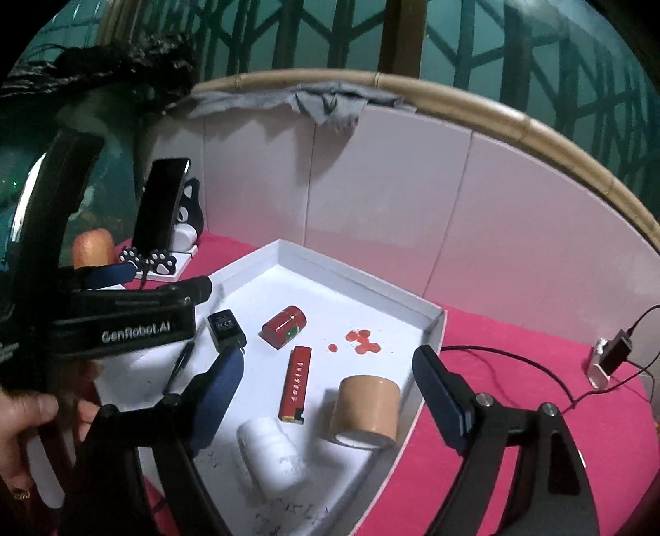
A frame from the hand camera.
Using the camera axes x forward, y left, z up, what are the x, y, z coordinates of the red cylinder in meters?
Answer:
0.246, 0.042, -0.048
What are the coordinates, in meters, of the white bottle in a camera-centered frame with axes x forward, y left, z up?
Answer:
0.134, 0.036, -0.114
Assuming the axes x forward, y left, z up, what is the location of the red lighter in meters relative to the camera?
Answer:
0.208, 0.028, -0.092
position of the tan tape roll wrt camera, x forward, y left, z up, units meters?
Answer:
0.162, -0.028, -0.090
